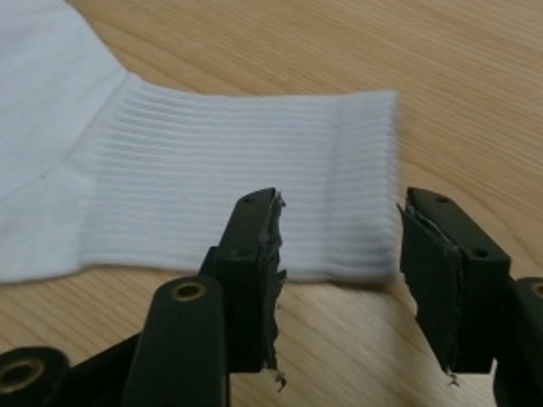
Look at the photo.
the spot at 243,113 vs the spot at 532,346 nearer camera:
The spot at 532,346.
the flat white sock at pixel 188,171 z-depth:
151mm.
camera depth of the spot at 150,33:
200mm.
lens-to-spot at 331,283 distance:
127mm.
